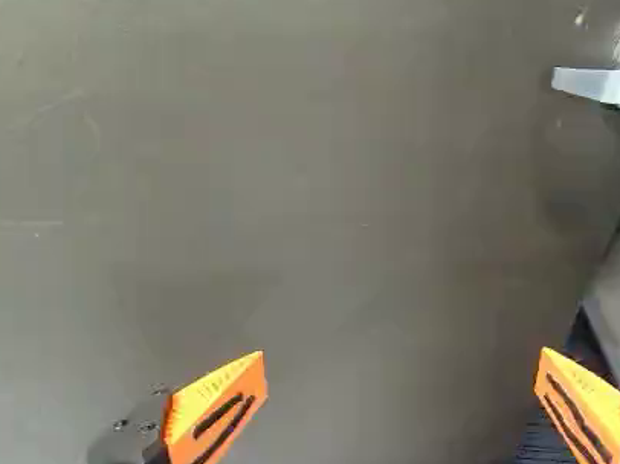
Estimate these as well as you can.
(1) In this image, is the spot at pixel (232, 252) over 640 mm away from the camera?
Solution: No.
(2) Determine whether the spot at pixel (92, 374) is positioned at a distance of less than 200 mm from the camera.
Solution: No.
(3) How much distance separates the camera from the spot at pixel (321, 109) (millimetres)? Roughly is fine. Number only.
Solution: 265
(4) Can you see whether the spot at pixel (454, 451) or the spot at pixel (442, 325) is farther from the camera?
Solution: spot at pixel (454, 451)
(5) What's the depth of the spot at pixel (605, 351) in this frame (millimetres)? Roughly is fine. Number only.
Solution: 1006
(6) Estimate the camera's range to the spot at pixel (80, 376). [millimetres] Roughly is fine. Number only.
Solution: 335
